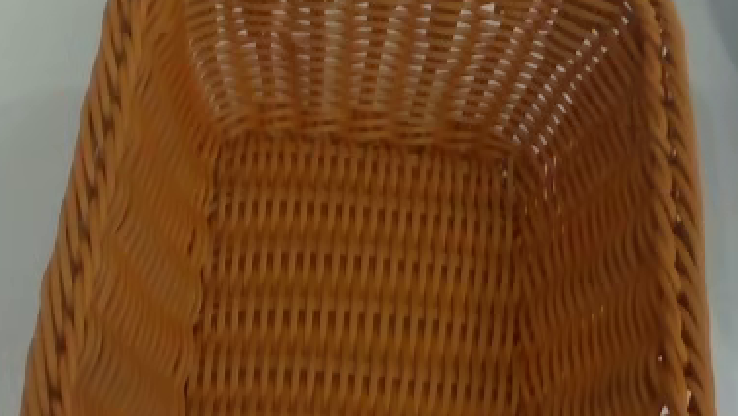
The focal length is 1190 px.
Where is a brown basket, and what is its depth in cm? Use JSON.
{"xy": [373, 293], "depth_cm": 45.1}
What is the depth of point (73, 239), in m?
0.366
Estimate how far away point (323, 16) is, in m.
0.448
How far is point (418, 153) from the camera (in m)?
0.486
